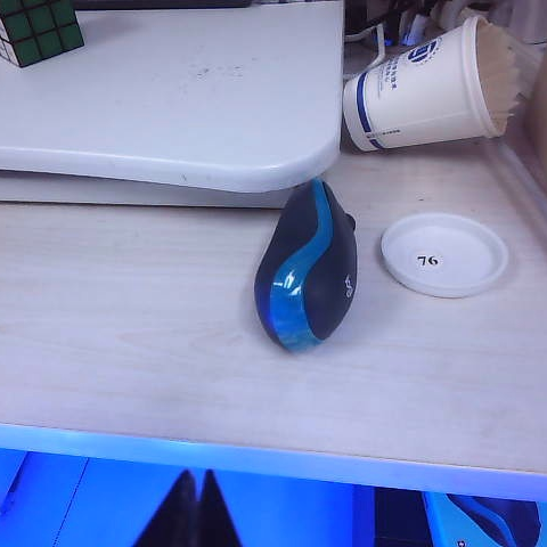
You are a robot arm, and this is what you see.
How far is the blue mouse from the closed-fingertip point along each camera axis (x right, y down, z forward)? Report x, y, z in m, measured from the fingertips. (0.037, -0.038, 0.138)
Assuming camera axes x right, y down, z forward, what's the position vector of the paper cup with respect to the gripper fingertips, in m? (0.120, -0.156, 0.230)
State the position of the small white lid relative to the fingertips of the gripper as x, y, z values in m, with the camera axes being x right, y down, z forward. (0.124, -0.047, 0.209)
